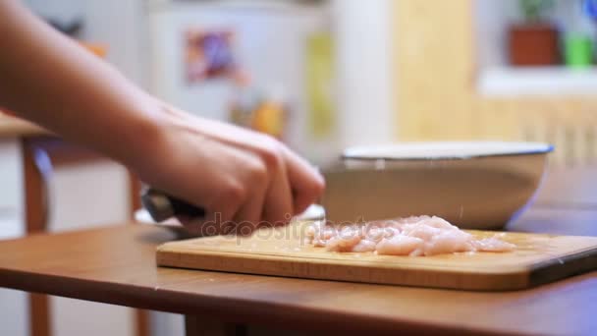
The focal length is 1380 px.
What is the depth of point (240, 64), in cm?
402.0
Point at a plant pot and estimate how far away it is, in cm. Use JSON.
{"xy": [533, 44], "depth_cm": 389.2}
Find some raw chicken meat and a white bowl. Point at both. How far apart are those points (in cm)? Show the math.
Raw chicken meat: pixel (403, 238), depth: about 125.6 cm
White bowl: pixel (451, 179), depth: about 148.9 cm
Difference in the image plane: about 8.7 cm
Depth difference = 148.9 - 125.6 = 23.3 cm
Straight-line distance = sqrt(difference in the image plane^2 + depth difference^2) = sqrt(8.7^2 + 23.3^2) = 24.9 cm
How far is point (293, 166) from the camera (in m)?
1.256
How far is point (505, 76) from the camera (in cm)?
384.1
